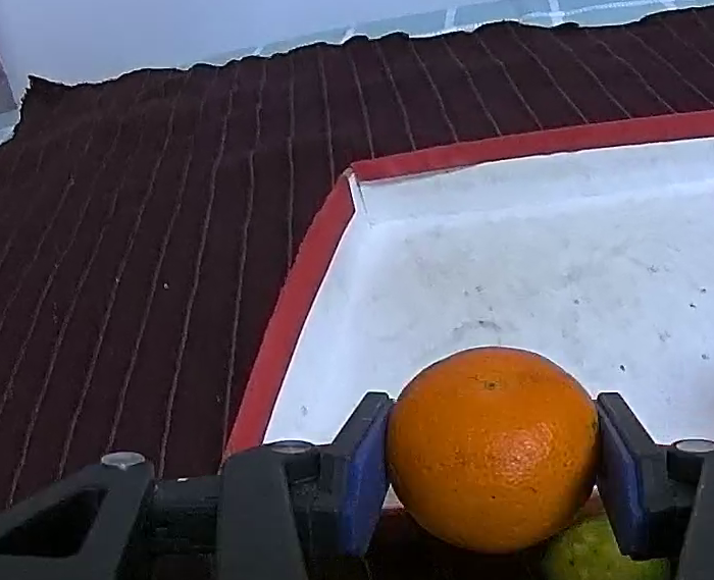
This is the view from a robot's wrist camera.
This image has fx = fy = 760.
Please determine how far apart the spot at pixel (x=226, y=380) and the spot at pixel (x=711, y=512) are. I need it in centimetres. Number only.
25.3
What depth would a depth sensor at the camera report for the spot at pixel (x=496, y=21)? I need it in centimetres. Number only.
55.0
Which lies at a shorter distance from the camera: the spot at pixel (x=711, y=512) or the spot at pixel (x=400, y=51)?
spot at pixel (x=711, y=512)
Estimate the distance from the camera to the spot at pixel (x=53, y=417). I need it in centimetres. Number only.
32.5
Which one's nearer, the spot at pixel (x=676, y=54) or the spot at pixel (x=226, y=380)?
spot at pixel (x=226, y=380)
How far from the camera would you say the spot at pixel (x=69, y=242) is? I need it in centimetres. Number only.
45.9
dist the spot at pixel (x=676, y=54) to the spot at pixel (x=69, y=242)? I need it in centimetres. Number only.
40.9
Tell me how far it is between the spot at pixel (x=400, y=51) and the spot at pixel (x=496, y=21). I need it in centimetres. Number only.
7.7
